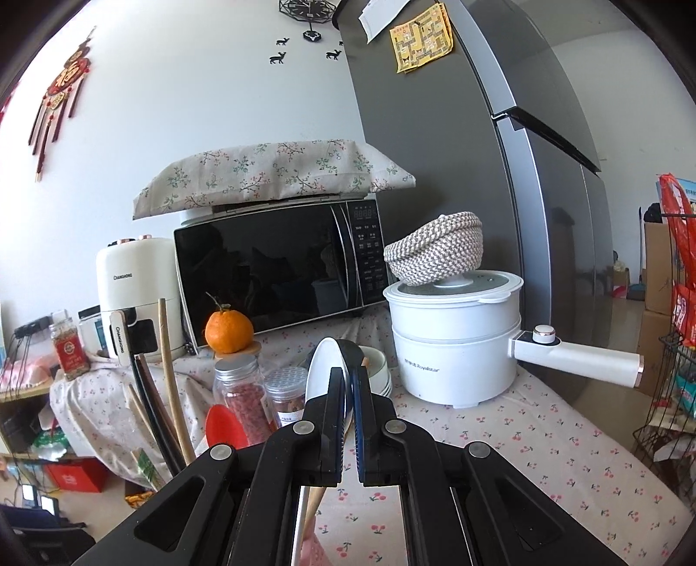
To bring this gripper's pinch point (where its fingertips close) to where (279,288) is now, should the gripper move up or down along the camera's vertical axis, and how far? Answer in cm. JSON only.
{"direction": "up", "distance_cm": 7.3}

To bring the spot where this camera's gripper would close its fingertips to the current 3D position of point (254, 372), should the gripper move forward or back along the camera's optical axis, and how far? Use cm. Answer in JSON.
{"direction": "forward", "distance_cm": 17.5}

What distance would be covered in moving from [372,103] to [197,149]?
0.618 m

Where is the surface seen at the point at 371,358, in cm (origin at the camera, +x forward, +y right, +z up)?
(44.7, 3.7, -8.8)

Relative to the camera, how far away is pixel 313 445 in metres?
0.075

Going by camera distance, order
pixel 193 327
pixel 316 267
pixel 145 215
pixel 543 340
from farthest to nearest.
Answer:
1. pixel 316 267
2. pixel 193 327
3. pixel 145 215
4. pixel 543 340

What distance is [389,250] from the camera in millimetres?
423

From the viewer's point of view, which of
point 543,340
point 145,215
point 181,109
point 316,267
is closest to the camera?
point 543,340

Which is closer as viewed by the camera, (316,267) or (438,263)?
(438,263)

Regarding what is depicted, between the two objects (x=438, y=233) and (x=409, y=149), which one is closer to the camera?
(x=438, y=233)

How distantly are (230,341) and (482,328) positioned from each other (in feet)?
1.205

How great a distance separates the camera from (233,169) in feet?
1.432

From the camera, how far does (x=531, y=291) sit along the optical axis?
0.452m

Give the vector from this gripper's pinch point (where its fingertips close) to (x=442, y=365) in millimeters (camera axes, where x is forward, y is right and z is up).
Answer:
(223, 128, -45)

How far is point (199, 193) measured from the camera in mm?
402

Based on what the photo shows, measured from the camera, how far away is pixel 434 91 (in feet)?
1.632

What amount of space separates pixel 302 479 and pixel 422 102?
31.52 inches

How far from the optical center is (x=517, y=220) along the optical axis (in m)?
0.446

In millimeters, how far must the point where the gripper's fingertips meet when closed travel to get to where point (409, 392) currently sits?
324

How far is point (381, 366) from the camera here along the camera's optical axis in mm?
414

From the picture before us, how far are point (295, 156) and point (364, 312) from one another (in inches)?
15.96

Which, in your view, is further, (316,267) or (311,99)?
(311,99)

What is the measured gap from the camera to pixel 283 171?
0.476 m

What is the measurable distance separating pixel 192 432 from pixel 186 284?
0.313m

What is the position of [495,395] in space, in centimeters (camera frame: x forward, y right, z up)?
(35.4, 22.5, -13.7)

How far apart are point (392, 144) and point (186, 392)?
0.876 metres

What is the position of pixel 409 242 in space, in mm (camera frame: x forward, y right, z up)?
(378, 86, 93)
